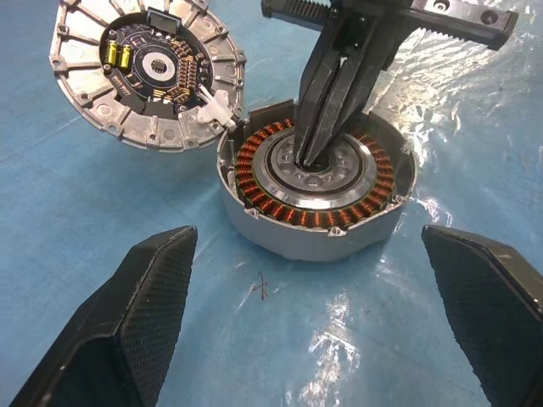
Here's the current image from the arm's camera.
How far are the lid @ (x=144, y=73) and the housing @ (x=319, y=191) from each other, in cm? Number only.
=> 10.3
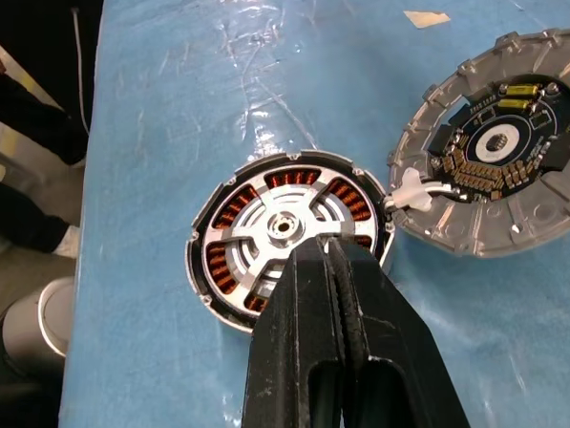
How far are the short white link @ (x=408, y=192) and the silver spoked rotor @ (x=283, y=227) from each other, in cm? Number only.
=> 5.6
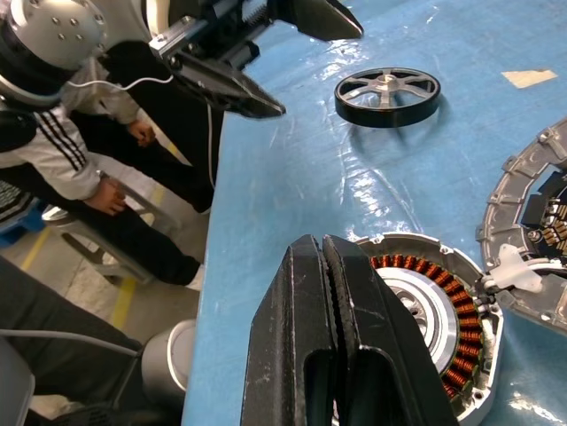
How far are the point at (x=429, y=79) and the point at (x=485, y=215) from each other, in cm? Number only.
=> 17.0
